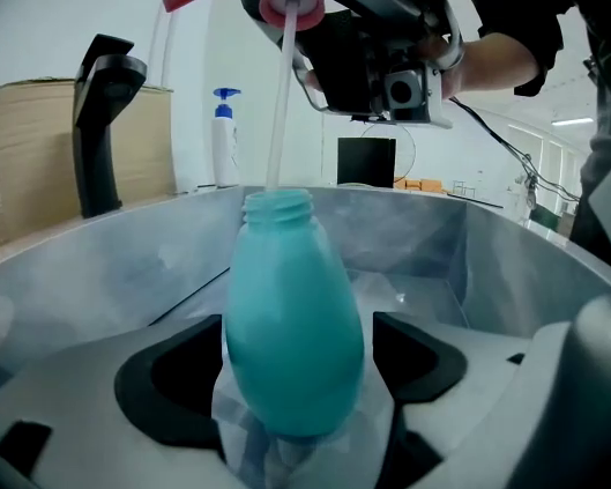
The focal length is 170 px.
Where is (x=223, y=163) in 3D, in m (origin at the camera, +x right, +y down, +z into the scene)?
(-0.142, -0.139, 0.264)

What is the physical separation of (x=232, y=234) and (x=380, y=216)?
24.6cm

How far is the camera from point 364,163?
1.116 meters

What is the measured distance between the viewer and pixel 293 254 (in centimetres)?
7.1

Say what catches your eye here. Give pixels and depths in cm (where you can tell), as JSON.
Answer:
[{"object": "teal spray bottle", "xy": [293, 305], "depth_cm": 7.1}, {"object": "black tap", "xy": [101, 119]}]

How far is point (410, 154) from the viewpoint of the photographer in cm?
258.9

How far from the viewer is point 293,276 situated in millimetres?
71

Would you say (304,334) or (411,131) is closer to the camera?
(304,334)

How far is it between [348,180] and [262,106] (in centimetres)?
76.8

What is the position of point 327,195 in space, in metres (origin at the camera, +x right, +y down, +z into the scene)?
(0.034, -0.074, 0.256)

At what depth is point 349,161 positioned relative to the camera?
116.9cm

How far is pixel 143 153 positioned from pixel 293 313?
1.215 ft

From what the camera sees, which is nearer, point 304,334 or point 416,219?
point 304,334

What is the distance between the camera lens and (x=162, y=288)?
7.13 inches

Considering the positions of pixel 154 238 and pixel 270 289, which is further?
pixel 154 238

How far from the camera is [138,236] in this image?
5.64 inches

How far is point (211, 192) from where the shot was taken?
0.766 ft

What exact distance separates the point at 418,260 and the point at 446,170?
10.883 ft
